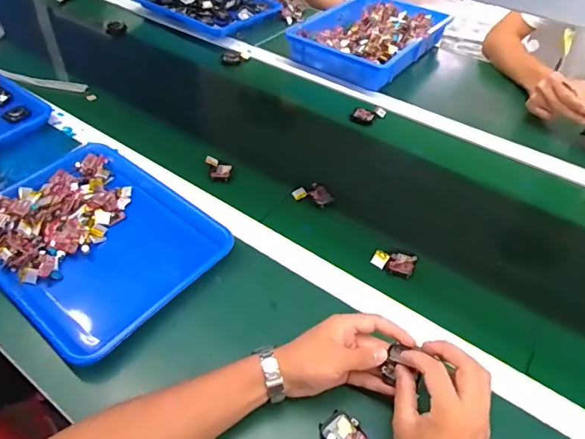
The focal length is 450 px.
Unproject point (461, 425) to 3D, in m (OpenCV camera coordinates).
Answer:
(0.138, 0.168, 0.370)

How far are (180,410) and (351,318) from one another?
191mm

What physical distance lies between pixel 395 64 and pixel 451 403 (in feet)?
2.294

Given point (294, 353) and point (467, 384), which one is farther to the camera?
point (294, 353)

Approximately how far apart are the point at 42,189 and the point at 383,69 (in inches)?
25.44

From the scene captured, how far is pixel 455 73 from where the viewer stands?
105.0 cm

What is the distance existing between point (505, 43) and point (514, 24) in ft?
0.133

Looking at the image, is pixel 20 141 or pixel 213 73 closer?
pixel 20 141

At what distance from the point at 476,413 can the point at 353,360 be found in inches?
4.56

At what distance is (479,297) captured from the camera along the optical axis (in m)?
0.588

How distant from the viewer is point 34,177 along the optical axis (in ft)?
2.166

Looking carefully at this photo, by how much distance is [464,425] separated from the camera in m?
0.370

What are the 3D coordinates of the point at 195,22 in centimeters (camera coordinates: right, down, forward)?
(-22.5, -45.4, 101.9)

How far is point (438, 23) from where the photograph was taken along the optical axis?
100.3cm

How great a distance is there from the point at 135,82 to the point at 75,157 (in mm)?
246

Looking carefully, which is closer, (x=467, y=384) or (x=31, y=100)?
(x=467, y=384)

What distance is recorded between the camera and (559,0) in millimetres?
326

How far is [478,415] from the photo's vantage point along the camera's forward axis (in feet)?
1.244

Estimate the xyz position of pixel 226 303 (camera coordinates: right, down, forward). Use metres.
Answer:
(-0.084, 0.106, 0.561)

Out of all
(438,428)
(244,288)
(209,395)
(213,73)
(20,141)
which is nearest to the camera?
(438,428)

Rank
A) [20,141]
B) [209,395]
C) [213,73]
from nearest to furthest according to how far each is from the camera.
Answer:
[209,395], [20,141], [213,73]

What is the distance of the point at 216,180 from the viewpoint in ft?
2.301

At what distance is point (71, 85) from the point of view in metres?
0.870
